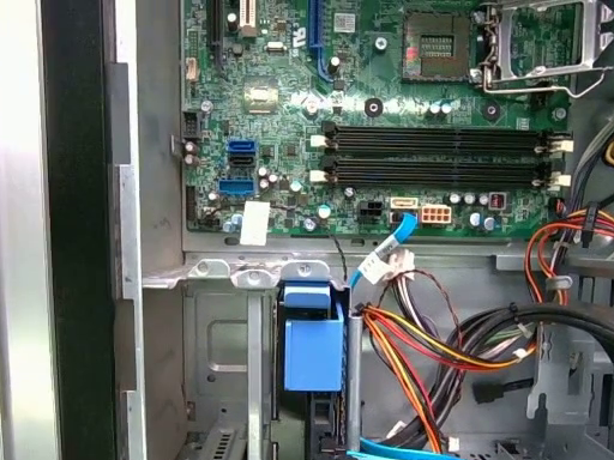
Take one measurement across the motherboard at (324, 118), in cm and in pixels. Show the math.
Physical size ≈ 24.3 cm
Endpoints: (182, 118), (566, 118)
Size in the image = 566 - 182 = 384 px
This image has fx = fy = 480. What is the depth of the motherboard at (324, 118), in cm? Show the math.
Depth = focal length · physical size / size in the image = 480 · 24.3 / 384 = 30.4 cm
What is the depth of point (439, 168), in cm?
29.8
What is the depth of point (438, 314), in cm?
32.6
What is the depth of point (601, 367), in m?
0.32
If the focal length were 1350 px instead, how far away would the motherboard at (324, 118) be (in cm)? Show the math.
Depth = focal length · physical size / size in the image = 1350 · 24.3 / 384 = 85.4 cm
